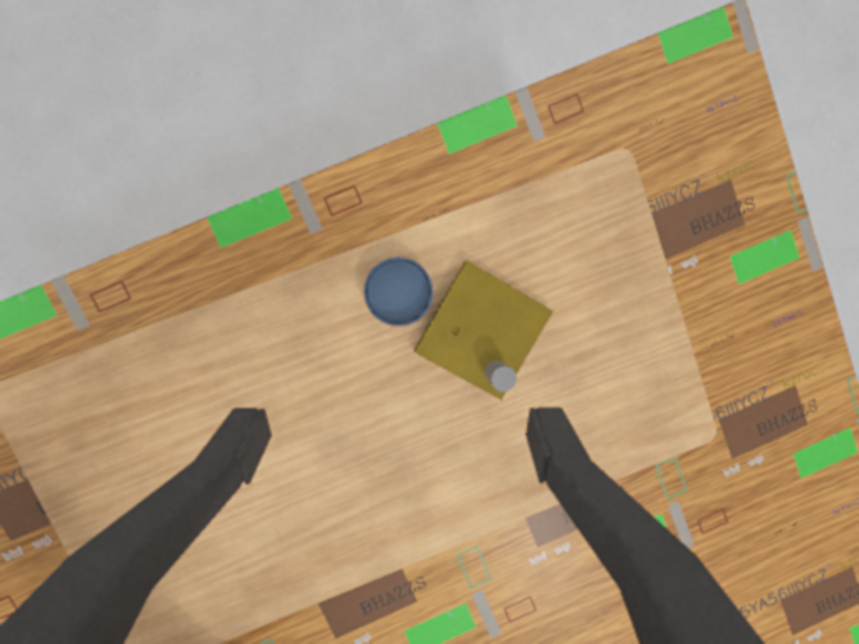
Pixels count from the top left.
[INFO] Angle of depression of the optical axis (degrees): 83 degrees
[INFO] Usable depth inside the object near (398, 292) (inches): 0.5 in
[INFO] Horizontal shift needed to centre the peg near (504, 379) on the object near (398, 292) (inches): 4.1 in
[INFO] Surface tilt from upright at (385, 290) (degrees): 90 degrees
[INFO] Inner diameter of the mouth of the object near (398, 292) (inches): 2.0 in
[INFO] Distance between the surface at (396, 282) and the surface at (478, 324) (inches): 3.0 in
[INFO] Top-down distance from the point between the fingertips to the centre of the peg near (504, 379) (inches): 3.4 in
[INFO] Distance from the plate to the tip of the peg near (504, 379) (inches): 1.0 in
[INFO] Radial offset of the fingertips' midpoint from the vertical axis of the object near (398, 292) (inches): 1.5 in
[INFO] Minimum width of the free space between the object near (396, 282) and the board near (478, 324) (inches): 0.3 in
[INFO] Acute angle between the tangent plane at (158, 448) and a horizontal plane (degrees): 0 degrees
